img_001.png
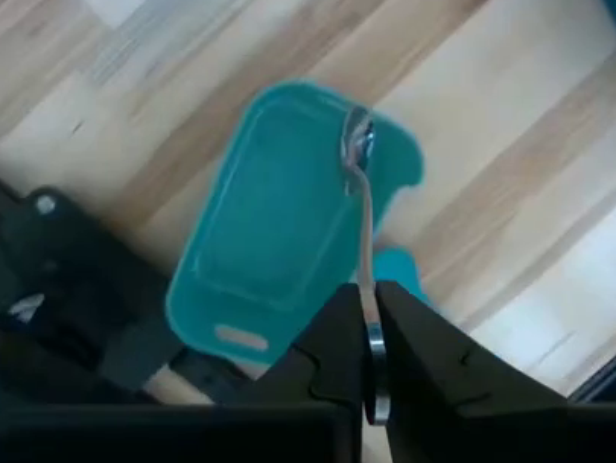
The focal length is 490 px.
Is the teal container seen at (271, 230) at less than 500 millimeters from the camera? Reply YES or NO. YES.
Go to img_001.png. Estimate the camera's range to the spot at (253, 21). Close to 280 millimeters.
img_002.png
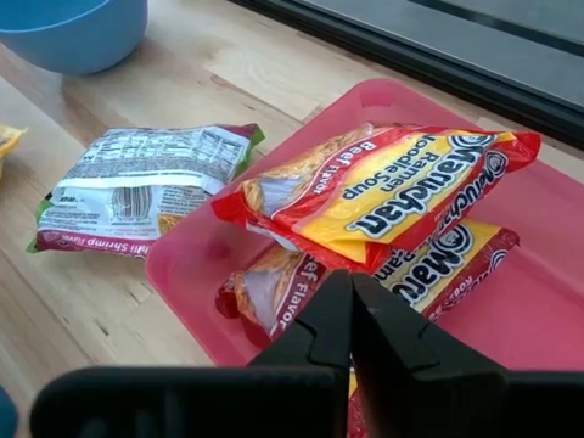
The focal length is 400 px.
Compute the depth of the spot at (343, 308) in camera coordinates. The spot at (343, 308) sits about 79 millimeters away.
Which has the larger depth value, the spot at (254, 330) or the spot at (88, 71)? It would be the spot at (88, 71).
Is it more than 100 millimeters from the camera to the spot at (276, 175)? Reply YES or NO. YES.
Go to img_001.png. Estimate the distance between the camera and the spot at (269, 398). That's 59 millimeters.
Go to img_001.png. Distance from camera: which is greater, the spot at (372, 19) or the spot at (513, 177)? It would be the spot at (513, 177).
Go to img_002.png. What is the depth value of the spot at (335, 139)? Close to 238 millimeters.
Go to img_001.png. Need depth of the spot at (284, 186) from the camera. Estimated at 260 millimeters.
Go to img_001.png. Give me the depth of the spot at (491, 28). That's 308 millimeters.
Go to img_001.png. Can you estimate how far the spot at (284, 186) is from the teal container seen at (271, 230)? About 25 millimeters, straight-line.
